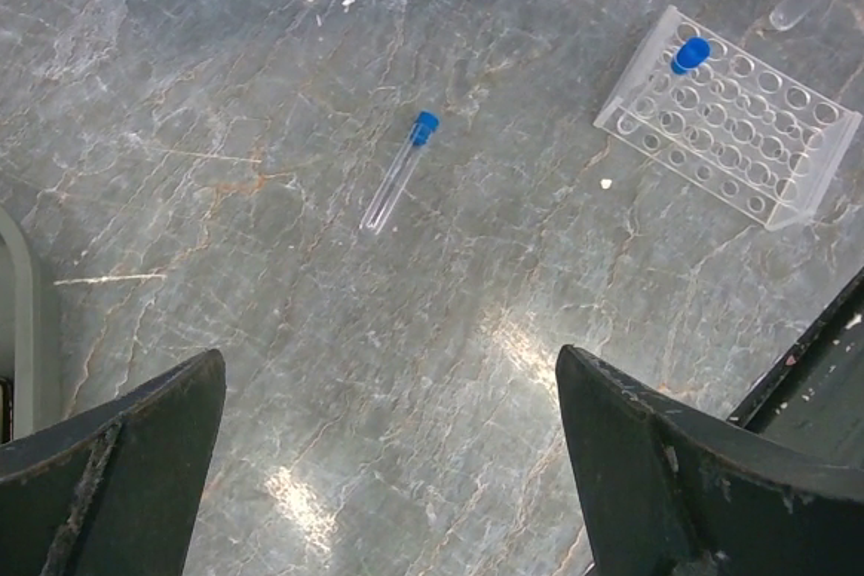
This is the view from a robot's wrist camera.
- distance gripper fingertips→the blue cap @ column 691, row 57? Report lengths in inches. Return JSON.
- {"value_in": 9.7}
